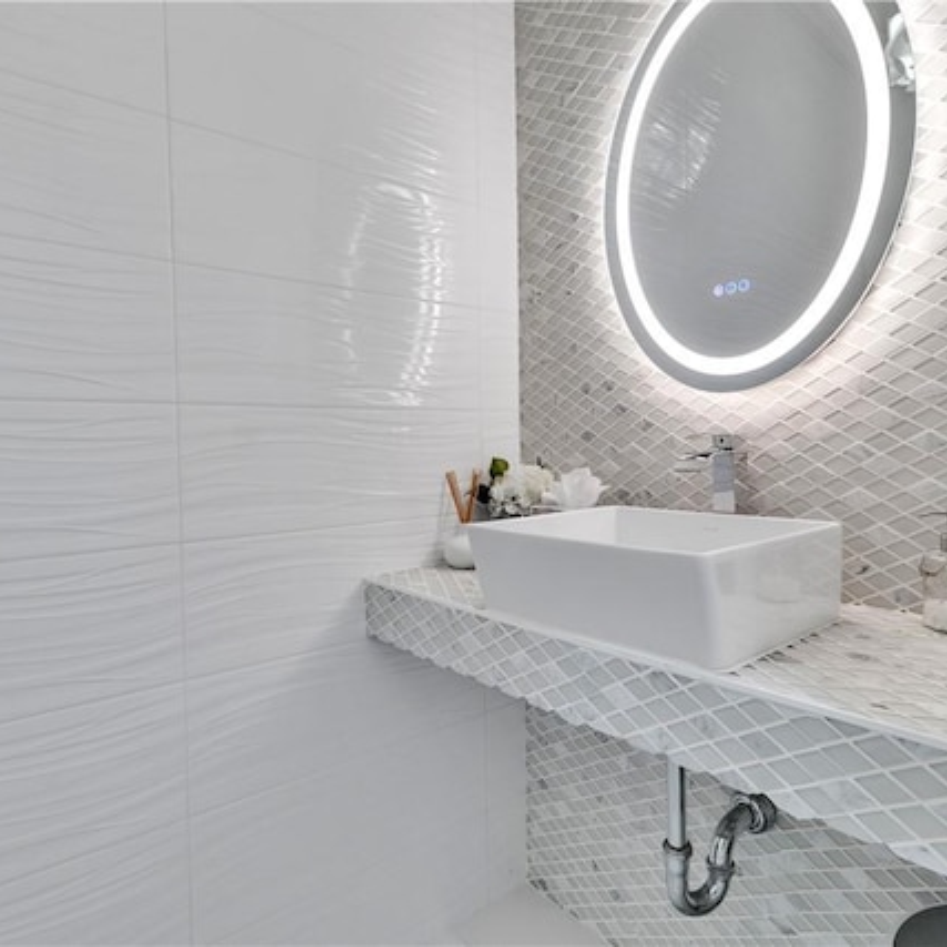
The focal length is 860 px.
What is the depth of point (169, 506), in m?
1.256
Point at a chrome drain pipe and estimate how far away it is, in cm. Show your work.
Location: (719, 850)
Edges: (681, 910), (737, 792)
Apparent span = sqrt((737 - 681)**2 + (910 - 792)**2) = 131 px
True span ~ 18.3 cm
Distance = focal length * true span / apparent span = 860 * 18.3 / 131 = 120.1 cm
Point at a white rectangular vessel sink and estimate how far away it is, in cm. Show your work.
Location: (666, 577)
Edges: (475, 564), (839, 591)
Apparent span = sqrt((839 - 475)**2 + (591 - 564)**2) = 365 px
True span ~ 45.3 cm
Distance = focal length * true span / apparent span = 860 * 45.3 / 365 = 106.7 cm
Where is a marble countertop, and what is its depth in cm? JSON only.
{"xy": [937, 701], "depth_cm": 87.2}
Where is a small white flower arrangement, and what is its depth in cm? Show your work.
Location: (535, 489)
Edges: (480, 489), (602, 489)
Apparent span = 602 - 480 = 122 px
True span ~ 22.1 cm
Distance = focal length * true span / apparent span = 860 * 22.1 / 122 = 155.8 cm
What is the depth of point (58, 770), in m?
1.159
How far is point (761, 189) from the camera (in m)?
1.342
